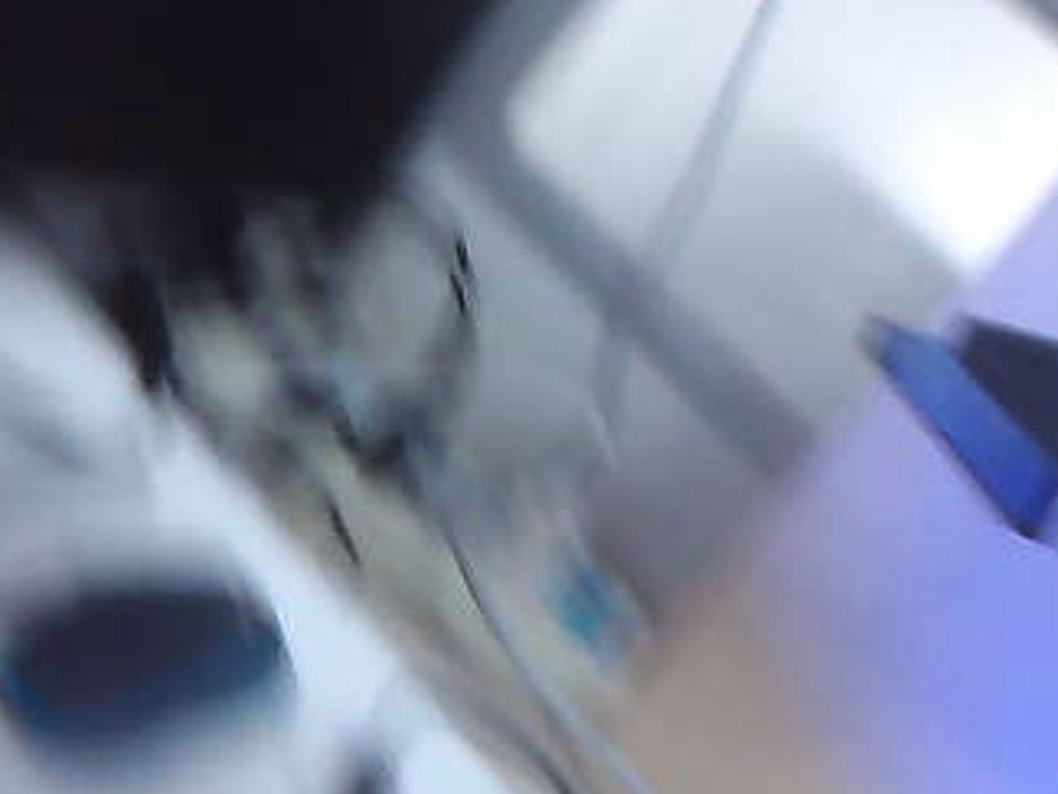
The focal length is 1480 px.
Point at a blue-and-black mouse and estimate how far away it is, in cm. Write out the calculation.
Pixel: (138, 661)
Opposite edges: (2, 700), (267, 607)
Size in pixels = √((267 − 2)² + (700 − 607)²) = 281 px
True size ≈ 8.2 cm
Depth = focal length × true size ÷ size in pixels = 1480 × 8.2 ÷ 281 = 43.2 cm
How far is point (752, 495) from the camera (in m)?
0.79
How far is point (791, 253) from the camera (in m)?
0.80
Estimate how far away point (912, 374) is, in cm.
41.6
